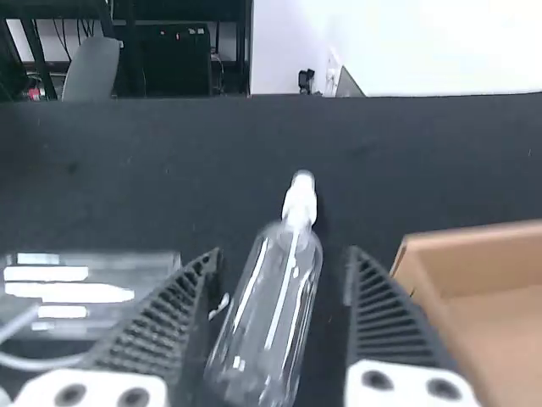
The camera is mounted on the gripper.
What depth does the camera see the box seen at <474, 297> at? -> about 0.212 m
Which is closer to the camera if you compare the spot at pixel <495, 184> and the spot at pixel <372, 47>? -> the spot at pixel <495, 184>
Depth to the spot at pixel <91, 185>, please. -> about 0.268 m
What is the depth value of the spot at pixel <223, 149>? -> about 0.295 m
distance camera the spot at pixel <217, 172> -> about 0.278 m
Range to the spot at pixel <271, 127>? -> about 0.315 m
